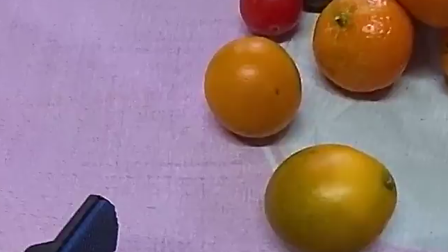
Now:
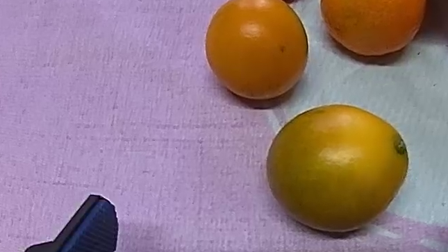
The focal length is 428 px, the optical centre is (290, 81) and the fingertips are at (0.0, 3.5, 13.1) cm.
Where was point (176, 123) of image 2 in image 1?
[178, 161]
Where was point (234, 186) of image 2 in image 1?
[234, 221]
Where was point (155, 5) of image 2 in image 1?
[154, 46]
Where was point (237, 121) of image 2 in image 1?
[236, 159]
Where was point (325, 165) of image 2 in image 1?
[319, 201]
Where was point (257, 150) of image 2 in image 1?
[255, 187]
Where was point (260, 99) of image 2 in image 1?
[257, 138]
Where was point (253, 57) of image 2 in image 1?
[249, 100]
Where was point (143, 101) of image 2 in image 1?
[146, 141]
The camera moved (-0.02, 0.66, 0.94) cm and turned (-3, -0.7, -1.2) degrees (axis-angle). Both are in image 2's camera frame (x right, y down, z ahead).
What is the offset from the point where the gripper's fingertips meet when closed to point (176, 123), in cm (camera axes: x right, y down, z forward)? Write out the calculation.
In image 1: (178, 161)
Lens distortion: too large to triangulate
Depth ≈ 15.3 cm
Right of the camera = (x - centre x) · depth / focal length = (176 - 290) · 15.3 / 428 = -4.1 cm
Down from the camera = (y - centre y) · depth / focal length = (123 - 81) · 15.3 / 428 = 1.5 cm
From the fingertips = (right, down, depth) - fingertips = (-4.1, 1.5, 15.3) - (0.0, 3.5, 13.1) = (-4.1, -2.0, 2.2) cm
Between the fingers? no
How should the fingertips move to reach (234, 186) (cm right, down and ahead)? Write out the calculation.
In image 1: (234, 221)
Lens distortion: small
Corrected for the turn = (234, 221) rotated by (3, 0.7, 1.2) degrees = (237, 195)
Parallax in y = 195 - 186 = 9 px, too small to triangulate
Depth ≈ 14.0 cm
Right of the camera = (x - centre x) · depth / focal length = (234 - 290) · 14.0 / 428 = -1.8 cm
Down from the camera = (y - centre y) · depth / focal length = (186 - 81) · 14.0 / 428 = 3.4 cm
From the fingertips = (right, down, depth) - fingertips = (-1.8, 3.4, 14.0) - (0.0, 3.5, 13.1) = (-1.8, -0.1, 0.9) cm
Between the fingers? maybe
